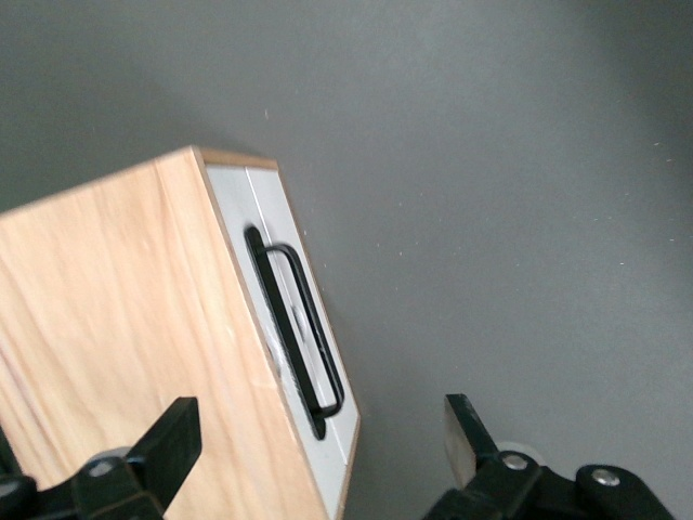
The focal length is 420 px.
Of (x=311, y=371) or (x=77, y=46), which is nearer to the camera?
(x=311, y=371)

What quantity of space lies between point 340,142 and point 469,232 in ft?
0.611

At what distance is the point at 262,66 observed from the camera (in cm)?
49.1

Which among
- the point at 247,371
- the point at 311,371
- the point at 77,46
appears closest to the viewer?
the point at 247,371

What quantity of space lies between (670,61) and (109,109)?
25.45 inches

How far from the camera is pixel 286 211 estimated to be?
0.488 m

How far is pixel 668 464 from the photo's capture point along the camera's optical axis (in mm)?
519

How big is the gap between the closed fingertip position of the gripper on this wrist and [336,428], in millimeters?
304

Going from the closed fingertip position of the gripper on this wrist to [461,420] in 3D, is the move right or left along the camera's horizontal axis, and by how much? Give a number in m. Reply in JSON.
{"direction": "right", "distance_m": 0.045}

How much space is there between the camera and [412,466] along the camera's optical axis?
56.5cm

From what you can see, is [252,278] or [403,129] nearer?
[252,278]

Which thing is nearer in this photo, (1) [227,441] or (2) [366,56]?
(1) [227,441]

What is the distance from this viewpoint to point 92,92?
1.715 ft

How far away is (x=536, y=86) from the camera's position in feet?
1.507

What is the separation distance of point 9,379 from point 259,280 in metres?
0.234

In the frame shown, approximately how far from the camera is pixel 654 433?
0.514 metres

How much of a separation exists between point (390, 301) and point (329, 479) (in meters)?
0.219

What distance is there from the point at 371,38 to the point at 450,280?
29.4cm

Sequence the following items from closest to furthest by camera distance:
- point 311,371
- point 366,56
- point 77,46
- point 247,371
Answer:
point 247,371 < point 311,371 < point 366,56 < point 77,46

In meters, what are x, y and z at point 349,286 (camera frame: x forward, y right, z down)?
(0.528, -0.001, 0.027)

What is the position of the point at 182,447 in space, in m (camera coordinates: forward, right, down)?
(0.136, -0.055, 0.060)

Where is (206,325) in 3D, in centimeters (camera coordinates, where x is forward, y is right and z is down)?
(32.7, -11.2, 4.8)

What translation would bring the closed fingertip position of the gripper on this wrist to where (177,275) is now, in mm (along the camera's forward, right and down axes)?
(158, -123, -54)

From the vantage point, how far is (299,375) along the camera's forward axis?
14.89 inches

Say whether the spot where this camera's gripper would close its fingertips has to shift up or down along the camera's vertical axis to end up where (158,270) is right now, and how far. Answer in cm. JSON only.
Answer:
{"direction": "up", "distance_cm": 5.8}

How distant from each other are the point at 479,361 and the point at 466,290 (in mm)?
93

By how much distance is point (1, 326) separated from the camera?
0.350 metres
